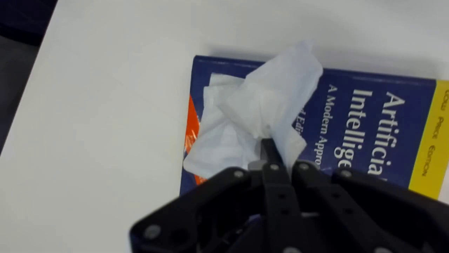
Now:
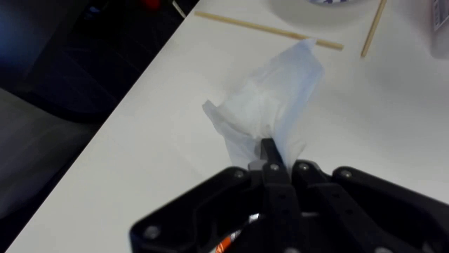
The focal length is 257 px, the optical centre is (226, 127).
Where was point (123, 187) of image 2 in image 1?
[86, 93]
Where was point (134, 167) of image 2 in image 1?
[92, 68]
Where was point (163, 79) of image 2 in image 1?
out of view
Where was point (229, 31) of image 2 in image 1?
out of view
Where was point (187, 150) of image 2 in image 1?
[145, 36]
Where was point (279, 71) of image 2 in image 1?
moved
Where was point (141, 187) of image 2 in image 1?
[105, 89]
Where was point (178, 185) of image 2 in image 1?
[143, 79]
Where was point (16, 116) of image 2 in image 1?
out of view
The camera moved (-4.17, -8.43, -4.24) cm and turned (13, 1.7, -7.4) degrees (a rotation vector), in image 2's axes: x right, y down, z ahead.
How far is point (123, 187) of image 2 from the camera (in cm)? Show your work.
In image 1: (86, 93)
Lens distortion: small
Corrected for the turn = (86, 93) rotated by (-13, -1.7, 7.4) degrees = (80, 133)
Disparity in y = 133 - 187 = -54 px
Pixels from centre = 133 - 127 = 6 px
Depth = (focal length * move down - pixels from centre * move ahead) / disparity = (257 * (-8.43) - 6 * (-4.24)) / (-54) = (-2166.51 - (-25.44)) / (-54) = -2141.07 / (-54) = 39.6 cm
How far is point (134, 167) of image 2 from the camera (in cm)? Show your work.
In image 1: (92, 68)
Lens distortion: small
Corrected for the turn = (92, 68) rotated by (-13, -1.7, 7.4) degrees = (92, 110)
Disparity in y = 110 - 167 = -57 px
Pixels from centre = 110 - 127 = -17 px
Depth = (focal length * move down - pixels from centre * move ahead) / disparity = (257 * (-8.43) - (-17) * (-4.24)) / (-57) = (-2166.51 - 72.08) / (-57) = -2238.59 / (-57) = 39.3 cm
